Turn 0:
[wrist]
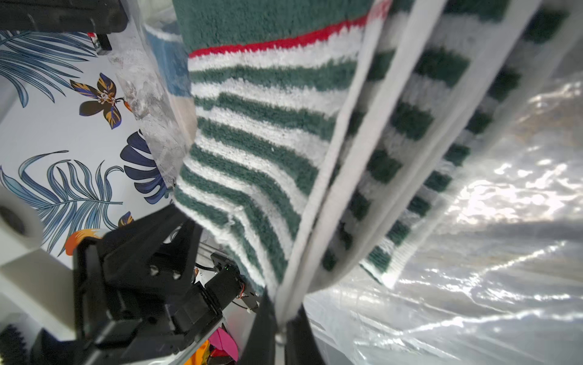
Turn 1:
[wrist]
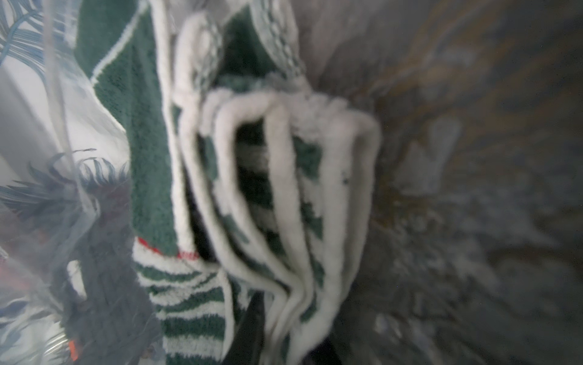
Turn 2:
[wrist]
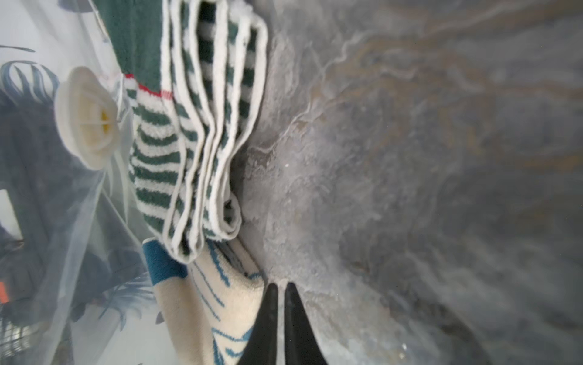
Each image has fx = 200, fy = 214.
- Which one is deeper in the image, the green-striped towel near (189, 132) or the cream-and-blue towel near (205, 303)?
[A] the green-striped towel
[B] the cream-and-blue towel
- B
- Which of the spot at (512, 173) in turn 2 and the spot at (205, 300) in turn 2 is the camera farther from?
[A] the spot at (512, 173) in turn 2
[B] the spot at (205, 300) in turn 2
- B
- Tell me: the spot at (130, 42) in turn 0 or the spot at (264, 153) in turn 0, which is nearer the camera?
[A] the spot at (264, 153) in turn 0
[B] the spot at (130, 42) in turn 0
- A
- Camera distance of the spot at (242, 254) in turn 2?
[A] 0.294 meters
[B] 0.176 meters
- B
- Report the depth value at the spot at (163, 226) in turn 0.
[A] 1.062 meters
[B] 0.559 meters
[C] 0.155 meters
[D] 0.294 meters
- C
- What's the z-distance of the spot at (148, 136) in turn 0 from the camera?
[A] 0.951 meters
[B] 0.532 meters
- B
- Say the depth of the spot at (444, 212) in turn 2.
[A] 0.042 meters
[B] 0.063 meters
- B
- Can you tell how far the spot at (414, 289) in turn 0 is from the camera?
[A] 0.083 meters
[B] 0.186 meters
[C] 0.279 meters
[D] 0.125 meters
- B
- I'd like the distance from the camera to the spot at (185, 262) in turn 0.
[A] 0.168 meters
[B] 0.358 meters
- A
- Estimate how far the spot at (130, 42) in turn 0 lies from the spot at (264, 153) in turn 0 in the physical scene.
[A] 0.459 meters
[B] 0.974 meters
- A
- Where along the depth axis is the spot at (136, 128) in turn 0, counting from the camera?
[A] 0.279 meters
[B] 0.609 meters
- B
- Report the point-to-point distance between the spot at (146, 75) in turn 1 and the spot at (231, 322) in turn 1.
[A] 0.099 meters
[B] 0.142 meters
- A
